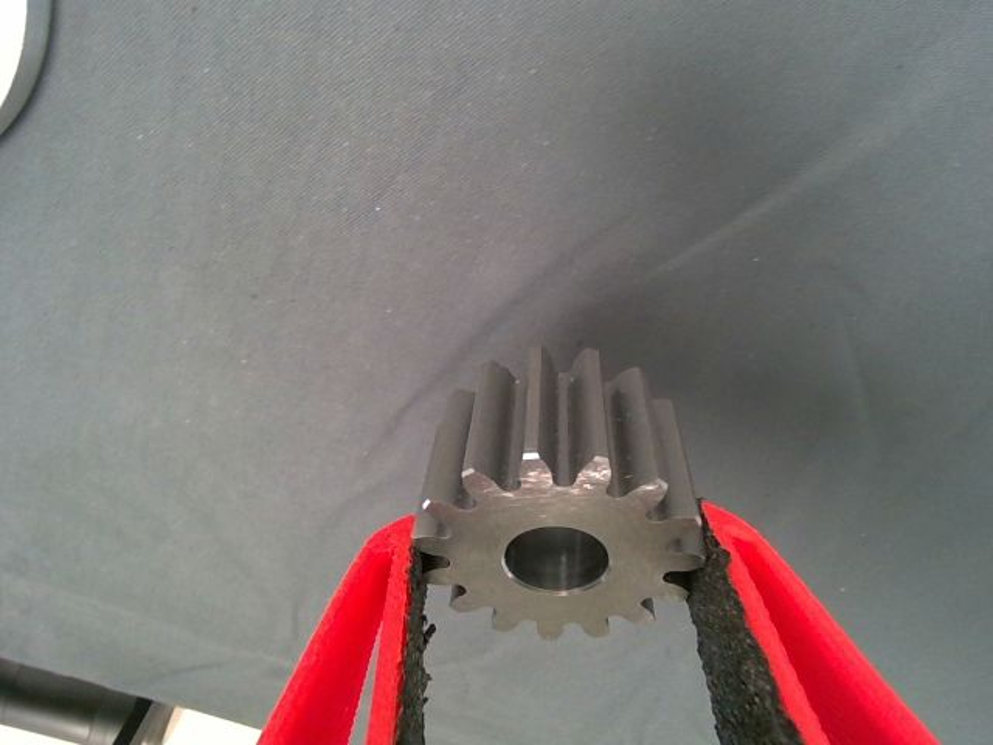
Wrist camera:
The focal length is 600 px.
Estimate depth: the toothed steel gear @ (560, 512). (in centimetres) around 8 centimetres
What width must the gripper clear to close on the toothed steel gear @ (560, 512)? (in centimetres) around 4 centimetres
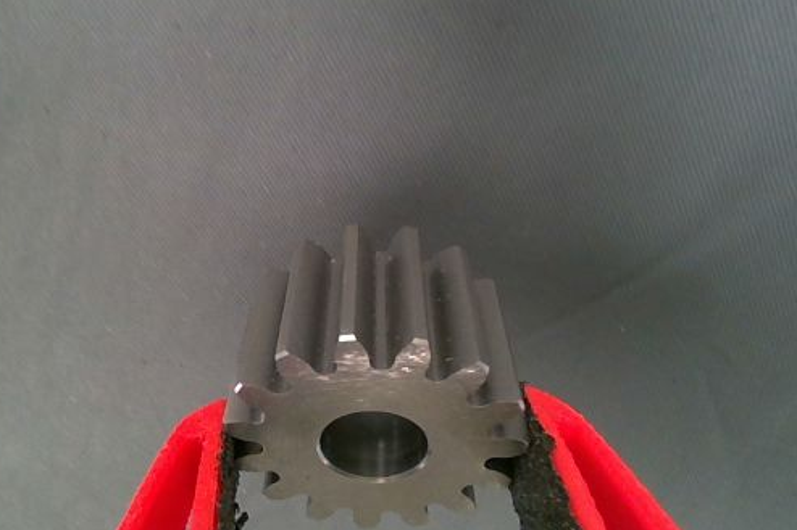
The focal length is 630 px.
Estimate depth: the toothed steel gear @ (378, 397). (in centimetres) around 8 centimetres
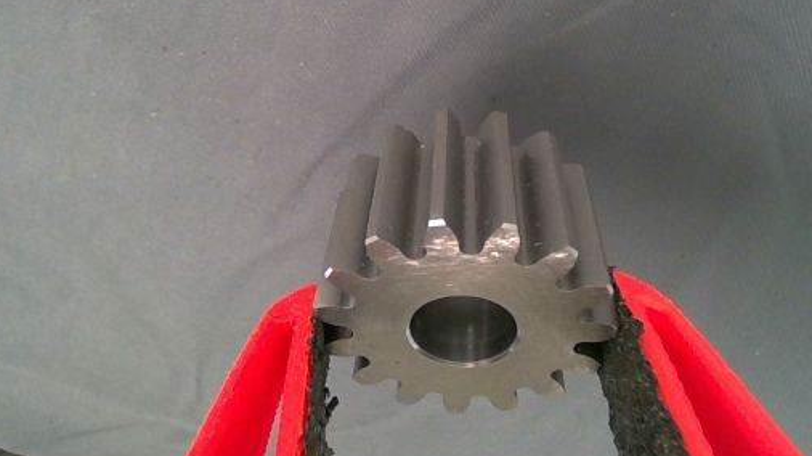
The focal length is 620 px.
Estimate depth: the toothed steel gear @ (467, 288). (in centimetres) around 8 centimetres
